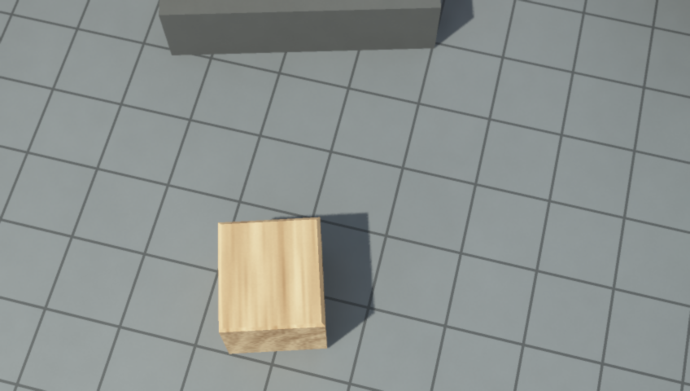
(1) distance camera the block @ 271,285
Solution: 12.2 inches
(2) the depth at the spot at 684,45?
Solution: 14.9 inches
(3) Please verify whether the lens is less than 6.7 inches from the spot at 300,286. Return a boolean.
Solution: false
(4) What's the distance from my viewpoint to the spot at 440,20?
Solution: 15.1 inches
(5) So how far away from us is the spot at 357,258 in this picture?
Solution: 13.6 inches
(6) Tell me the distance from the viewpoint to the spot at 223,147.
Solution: 14.3 inches
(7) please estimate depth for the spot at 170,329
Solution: 13.3 inches
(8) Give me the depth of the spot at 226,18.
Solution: 13.9 inches
